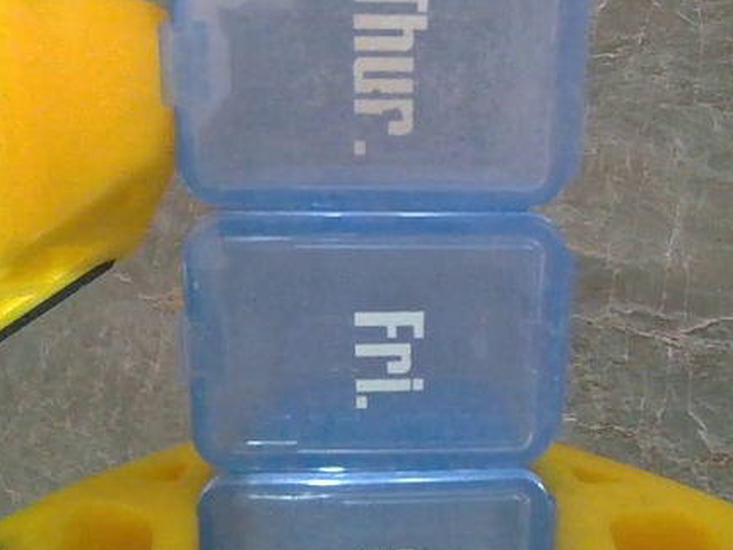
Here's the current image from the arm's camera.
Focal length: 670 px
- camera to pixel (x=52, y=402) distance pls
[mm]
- 347 mm
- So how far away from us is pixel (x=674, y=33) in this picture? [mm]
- 205 mm
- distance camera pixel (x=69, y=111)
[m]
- 0.065 m
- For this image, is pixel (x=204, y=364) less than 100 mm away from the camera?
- yes
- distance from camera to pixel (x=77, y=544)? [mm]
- 70 mm
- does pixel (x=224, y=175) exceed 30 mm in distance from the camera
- yes
